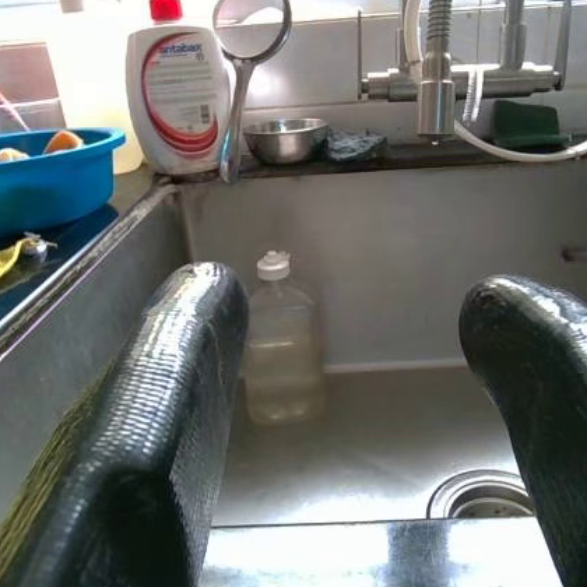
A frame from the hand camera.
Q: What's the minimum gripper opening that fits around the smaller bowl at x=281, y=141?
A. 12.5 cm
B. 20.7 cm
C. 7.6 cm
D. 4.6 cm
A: C. 7.6 cm
